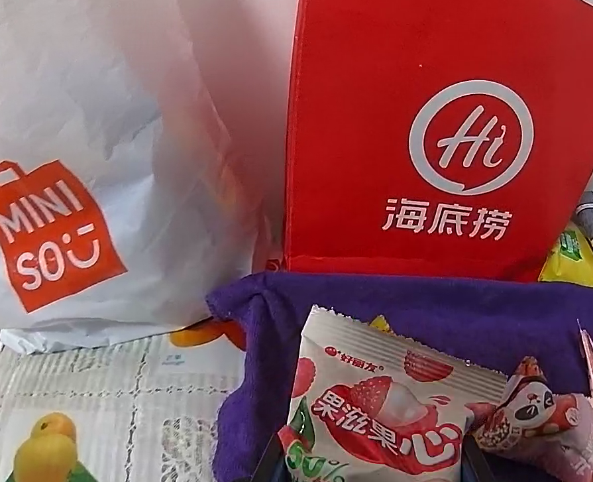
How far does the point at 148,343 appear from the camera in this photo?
11.35 inches

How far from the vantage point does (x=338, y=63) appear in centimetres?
21.0

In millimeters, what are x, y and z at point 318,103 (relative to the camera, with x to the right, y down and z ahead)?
(10, -80, 225)

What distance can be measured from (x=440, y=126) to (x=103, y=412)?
284mm

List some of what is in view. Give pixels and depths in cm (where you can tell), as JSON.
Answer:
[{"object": "white plastic bag", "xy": [36, 133]}, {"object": "panda packet", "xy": [539, 412], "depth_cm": 18.4}, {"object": "purple cloth", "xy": [446, 312], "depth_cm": 30.2}, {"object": "fruit-print bedspread", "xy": [62, 412], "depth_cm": 23.6}, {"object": "pink-and-white lychee snack packet", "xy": [380, 451], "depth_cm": 9.1}, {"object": "red paper bag", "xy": [446, 113], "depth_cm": 22.6}]

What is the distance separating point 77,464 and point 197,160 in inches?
7.93

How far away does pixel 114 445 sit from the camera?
22.0 cm

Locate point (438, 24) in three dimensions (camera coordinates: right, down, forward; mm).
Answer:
(69, -124, 193)

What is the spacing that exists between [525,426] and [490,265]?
0.146 metres

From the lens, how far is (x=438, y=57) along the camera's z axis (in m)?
0.205

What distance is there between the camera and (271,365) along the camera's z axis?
250 millimetres

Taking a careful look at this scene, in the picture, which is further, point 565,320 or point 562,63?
point 565,320

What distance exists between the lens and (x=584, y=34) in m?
0.185

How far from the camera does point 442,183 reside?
10.16 inches

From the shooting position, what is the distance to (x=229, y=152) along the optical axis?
0.941 feet

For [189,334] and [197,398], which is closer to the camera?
[197,398]

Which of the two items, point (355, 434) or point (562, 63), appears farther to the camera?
point (562, 63)

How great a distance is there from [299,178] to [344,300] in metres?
0.100
